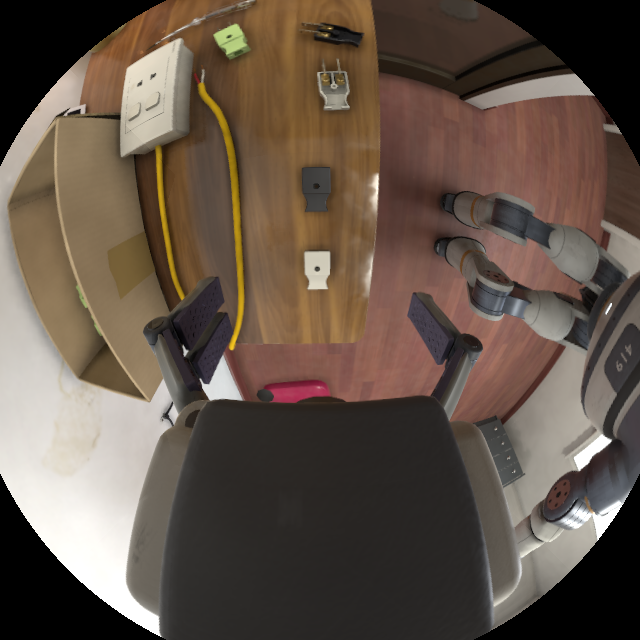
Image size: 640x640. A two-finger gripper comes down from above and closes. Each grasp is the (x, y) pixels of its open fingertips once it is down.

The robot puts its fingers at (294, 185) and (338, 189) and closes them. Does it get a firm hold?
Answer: Yes

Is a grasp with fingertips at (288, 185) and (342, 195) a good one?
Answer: Yes

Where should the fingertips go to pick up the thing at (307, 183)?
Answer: [[291, 190], [342, 190]]

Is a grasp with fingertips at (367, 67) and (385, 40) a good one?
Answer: No

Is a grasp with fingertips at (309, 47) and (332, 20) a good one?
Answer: Yes

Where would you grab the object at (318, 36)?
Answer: [[322, 49], [337, 22]]

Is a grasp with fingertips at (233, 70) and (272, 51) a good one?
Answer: No

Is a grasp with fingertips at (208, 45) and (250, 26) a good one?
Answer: Yes

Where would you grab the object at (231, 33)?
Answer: [[212, 55], [257, 34]]

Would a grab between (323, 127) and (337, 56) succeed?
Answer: Yes

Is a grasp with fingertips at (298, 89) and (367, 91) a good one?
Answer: Yes

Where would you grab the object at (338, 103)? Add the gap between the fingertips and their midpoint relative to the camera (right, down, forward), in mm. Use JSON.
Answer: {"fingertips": [[305, 90], [360, 89]], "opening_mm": 48, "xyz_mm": [12, -200, 107]}

